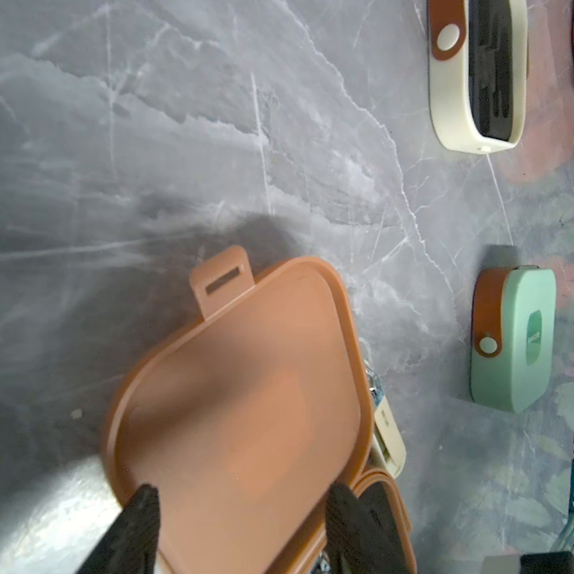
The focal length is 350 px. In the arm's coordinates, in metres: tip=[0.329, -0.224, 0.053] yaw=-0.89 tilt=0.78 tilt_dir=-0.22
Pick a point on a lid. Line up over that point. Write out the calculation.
Lid: pixel (239, 423)
Going straight down, the gripper lands at: (191, 458)
Error right in the picture ≈ 0.020 m
Error up in the picture ≈ 0.007 m
Picture right, in the arm's axes = (cos(yaw), sin(yaw)) = (cos(-0.89), sin(-0.89)) = (0.629, -0.777)
Picture up, in the arm's axes = (-sin(yaw), cos(yaw)) = (0.777, 0.629)
Move = error right * picture right + error up * picture up = 0.020 * (0.629, -0.777) + 0.007 * (0.777, 0.629) = (0.018, -0.011) m
New position = tip + move = (0.329, -0.224) + (0.018, -0.011) = (0.347, -0.235) m
Length of the move = sqrt(0.018^2 + (-0.011)^2) = 0.021 m
Lined up already (within 0.02 m)? 0.021 >= 0.02, so no
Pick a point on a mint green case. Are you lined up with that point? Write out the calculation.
Mint green case: pixel (508, 377)
Going straight down, the gripper lands at: (191, 458)
Error right in the picture ≈ 0.257 m
Error up in the picture ≈ -0.005 m, ignoring height (the point only appears above the landing spot because of the viewpoint)
Picture right, in the arm's axes = (cos(yaw), sin(yaw)) = (cos(-0.89), sin(-0.89)) = (0.629, -0.777)
Picture up, in the arm's axes = (-sin(yaw), cos(yaw)) = (0.777, 0.629)
Move = error right * picture right + error up * picture up = 0.257 * (0.629, -0.777) + (-0.005) * (0.777, 0.629) = (0.158, -0.203) m
New position = tip + move = (0.329, -0.224) + (0.158, -0.203) = (0.487, -0.427) m
Length of the move = sqrt(0.158^2 + (-0.203)^2) = 0.257 m
Lined up (within 0.02 m)? 0.257 >= 0.02, so no
